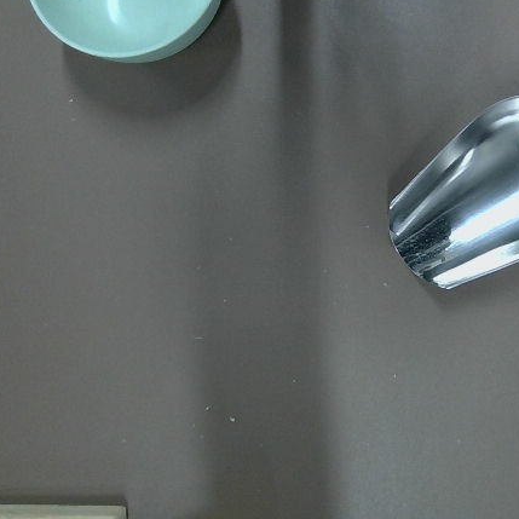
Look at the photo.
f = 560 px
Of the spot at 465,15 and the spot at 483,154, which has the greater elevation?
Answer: The spot at 483,154
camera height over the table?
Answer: 15.7 inches
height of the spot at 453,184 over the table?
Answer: 1.0 inches
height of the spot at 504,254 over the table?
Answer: 0.9 inches
